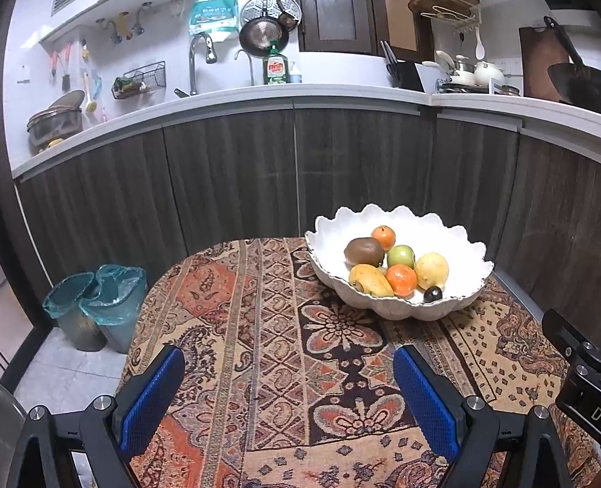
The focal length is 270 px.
What distance separates the patterned cloth located at column 275, row 368 from the camera (centimeters)? Roughly is fine.

26

Is it the case that the white counter located at column 249, row 99 is closer to the camera than the white scalloped bowl located at column 458, row 303?

No

Would you say the spot at column 454, row 360 is behind the spot at column 320, row 254, depth-wise, from the camera's view?

No

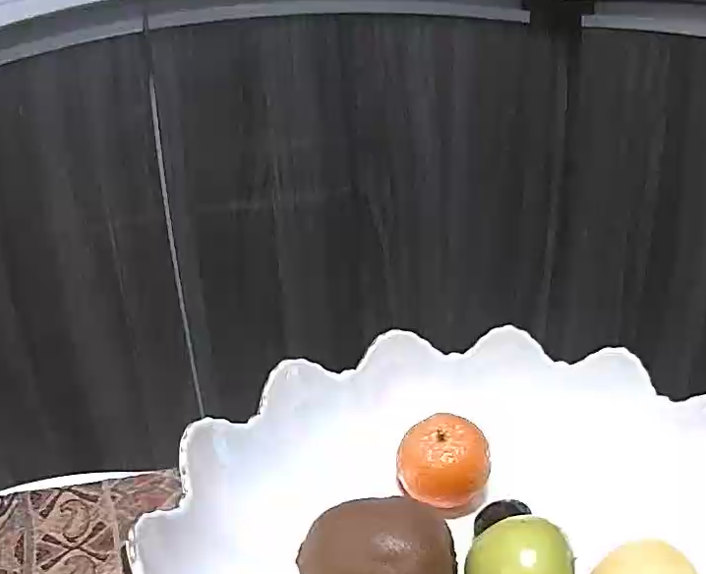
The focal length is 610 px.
What distance separates the green apple located at column 519, row 570 from the camera (centimeters)? Roughly is fine.

20

Is it the case that the brown fruit located at column 376, row 554 is closer to the camera than the white scalloped bowl located at column 552, row 389?

Yes

Would you say the spot at column 50, row 441 is behind the spot at column 540, row 396, depth-wise, from the camera's view?

Yes

